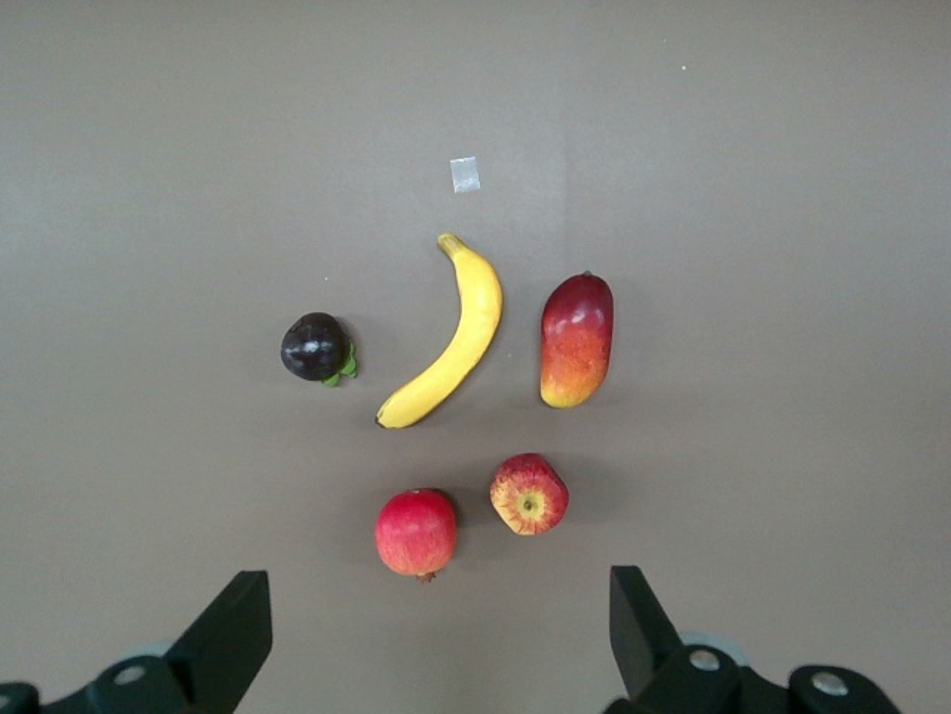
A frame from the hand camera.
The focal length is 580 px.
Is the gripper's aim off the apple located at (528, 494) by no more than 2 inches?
no

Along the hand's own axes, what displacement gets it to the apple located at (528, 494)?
right: 2.1 inches, then down: 3.3 inches, then forward: 13.4 inches

